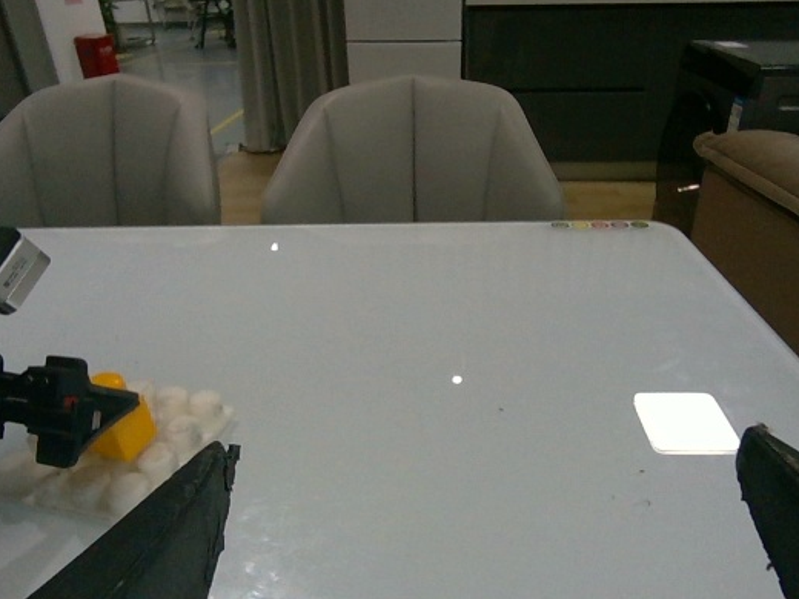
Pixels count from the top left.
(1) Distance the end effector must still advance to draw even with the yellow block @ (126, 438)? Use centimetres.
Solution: 24.6 centimetres forward.
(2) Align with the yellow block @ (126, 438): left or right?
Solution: It's left for the yellow block @ (126, 438).
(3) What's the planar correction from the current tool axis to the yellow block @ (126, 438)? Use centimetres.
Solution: It's 20.6 centimetres left and 21.9 centimetres down in the gripper's frame.
